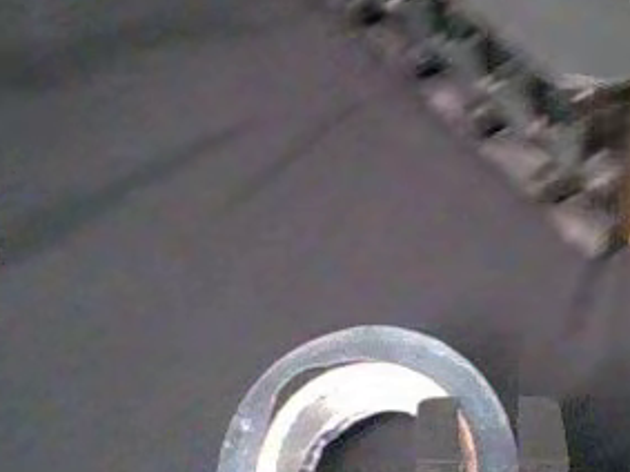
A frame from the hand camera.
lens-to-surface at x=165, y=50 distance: 31.8 centimeters.
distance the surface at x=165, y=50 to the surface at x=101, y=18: 3.2 centimeters.
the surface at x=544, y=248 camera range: 25.0 centimeters.
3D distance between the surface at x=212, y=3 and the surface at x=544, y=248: 15.8 centimeters.
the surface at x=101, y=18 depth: 33.2 centimeters.
